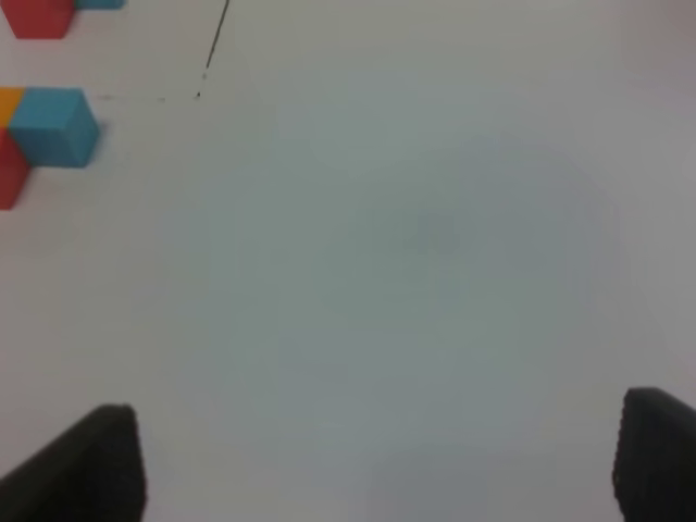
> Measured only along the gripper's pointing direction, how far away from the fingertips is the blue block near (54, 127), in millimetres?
345
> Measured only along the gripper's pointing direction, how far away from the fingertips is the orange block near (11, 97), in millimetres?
370
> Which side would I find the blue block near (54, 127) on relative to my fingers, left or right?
left
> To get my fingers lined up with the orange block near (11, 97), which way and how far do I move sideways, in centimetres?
left 22.2
